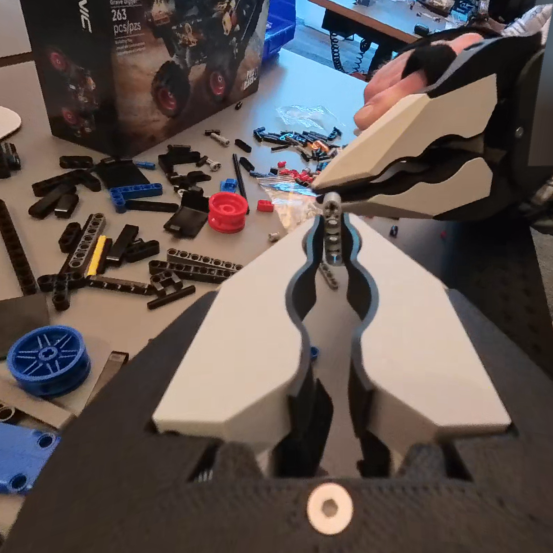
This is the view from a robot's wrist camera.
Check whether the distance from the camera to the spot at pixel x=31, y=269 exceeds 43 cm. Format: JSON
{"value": false}

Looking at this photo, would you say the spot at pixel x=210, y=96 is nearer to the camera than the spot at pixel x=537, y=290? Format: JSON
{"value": false}

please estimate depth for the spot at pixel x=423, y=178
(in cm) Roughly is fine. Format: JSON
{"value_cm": 17}

